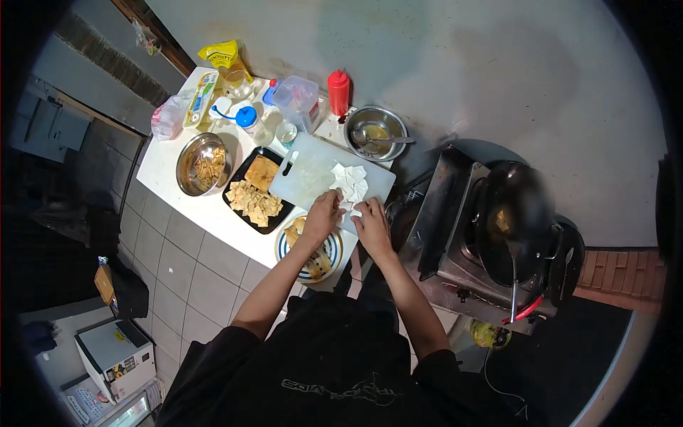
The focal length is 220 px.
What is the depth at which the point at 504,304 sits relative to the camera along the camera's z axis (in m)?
0.527

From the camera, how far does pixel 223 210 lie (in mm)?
661

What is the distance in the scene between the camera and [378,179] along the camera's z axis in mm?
564

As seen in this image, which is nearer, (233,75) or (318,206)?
(318,206)

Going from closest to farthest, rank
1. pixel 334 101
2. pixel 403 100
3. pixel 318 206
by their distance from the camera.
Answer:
pixel 318 206
pixel 403 100
pixel 334 101

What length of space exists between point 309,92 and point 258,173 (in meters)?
0.291

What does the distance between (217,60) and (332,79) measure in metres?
0.408

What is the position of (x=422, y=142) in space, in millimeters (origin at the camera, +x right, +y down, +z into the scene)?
(300, -247, 715)

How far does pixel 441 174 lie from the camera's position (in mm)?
643

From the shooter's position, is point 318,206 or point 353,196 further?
point 353,196

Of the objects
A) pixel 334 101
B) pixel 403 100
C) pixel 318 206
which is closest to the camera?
pixel 318 206

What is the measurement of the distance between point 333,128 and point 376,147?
153mm

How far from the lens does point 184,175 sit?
61.6 cm

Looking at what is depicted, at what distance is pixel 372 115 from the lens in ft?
1.911

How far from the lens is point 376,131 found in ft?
2.192

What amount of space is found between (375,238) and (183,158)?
2.174 ft

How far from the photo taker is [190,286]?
1309 mm

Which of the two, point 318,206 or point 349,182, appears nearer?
point 318,206

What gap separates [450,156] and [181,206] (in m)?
0.995

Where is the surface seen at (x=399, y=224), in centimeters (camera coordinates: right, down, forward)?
(31.1, 6.8, 109.2)

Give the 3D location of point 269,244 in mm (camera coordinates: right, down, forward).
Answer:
(-206, 101, 638)

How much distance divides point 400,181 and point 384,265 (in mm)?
827

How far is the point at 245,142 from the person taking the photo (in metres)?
0.684
